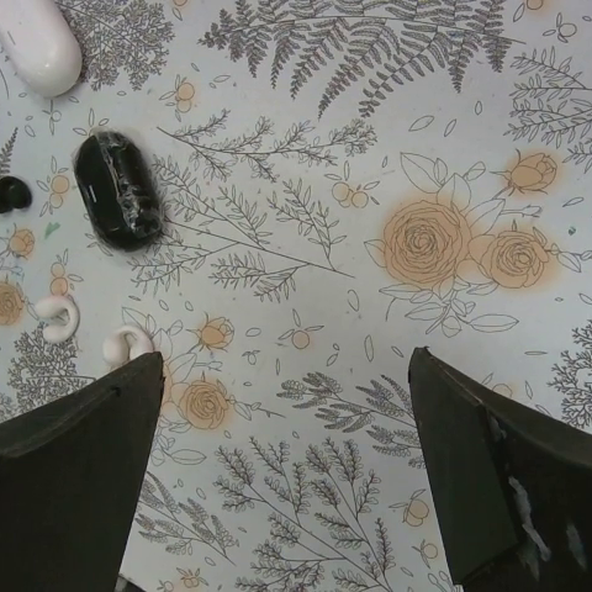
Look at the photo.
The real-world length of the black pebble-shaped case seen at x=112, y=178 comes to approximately 65 millimetres.
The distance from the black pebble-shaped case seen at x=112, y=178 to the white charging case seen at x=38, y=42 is 92 millimetres.
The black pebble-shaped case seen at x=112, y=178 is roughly 37 millimetres across.
